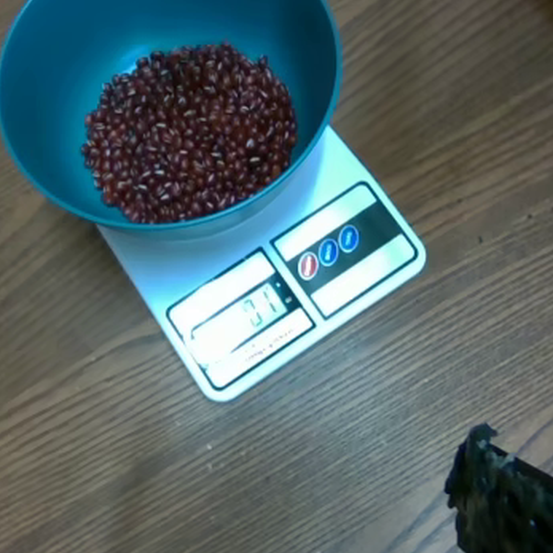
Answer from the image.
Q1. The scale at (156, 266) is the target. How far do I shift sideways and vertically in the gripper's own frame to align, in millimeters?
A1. It's 33 mm to the left and 54 mm down in the gripper's frame.

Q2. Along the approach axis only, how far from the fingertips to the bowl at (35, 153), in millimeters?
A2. It's 196 mm.

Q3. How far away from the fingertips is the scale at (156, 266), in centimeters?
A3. I estimate 21.7 cm.

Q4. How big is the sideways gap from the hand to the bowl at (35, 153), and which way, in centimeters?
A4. From here, 9.1 cm to the left.

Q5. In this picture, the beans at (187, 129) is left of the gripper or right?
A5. Left.

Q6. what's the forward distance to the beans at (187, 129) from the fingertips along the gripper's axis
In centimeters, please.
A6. I'd say 22.6 cm.

